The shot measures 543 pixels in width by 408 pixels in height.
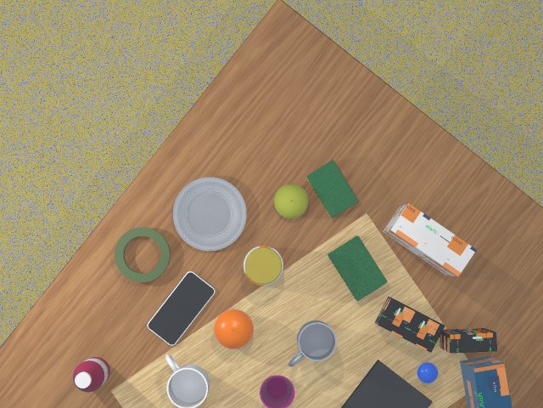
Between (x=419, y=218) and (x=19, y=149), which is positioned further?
(x=19, y=149)

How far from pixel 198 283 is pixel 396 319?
1.349ft

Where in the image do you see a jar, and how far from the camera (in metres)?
(263, 265), 3.146 metres

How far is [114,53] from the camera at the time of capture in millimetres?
3912

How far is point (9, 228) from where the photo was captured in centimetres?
389.7

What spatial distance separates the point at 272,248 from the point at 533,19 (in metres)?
1.13

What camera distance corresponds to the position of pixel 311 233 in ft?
10.67

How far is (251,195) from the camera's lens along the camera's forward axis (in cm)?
325.4

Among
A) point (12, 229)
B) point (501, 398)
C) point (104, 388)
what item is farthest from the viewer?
point (12, 229)

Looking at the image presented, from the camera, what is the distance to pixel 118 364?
10.636 feet

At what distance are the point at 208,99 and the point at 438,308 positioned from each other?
0.64 metres

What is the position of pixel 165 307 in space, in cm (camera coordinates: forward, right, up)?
(323.8, -21.7, -21.0)

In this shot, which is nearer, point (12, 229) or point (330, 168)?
point (330, 168)

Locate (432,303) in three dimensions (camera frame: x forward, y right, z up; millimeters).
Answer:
(3249, 329, -204)

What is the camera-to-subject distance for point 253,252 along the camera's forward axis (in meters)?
3.15

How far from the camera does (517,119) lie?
3.91m

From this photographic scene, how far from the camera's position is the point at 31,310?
324.5cm

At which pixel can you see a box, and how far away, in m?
[468,340], 3.069 m

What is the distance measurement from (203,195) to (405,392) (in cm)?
57.3
